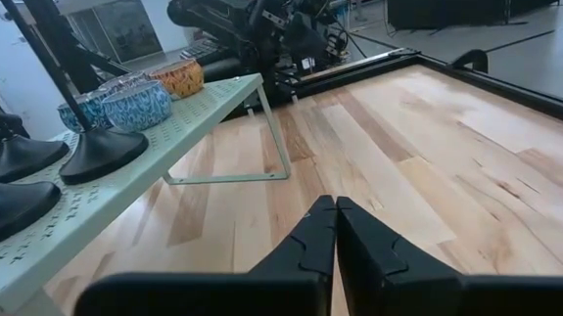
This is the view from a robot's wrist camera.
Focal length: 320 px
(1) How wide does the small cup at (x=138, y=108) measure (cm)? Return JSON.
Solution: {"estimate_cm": 4.2}
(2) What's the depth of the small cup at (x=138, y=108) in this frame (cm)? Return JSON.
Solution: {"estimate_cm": 30.4}
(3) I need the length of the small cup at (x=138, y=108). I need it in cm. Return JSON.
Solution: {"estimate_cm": 6.1}
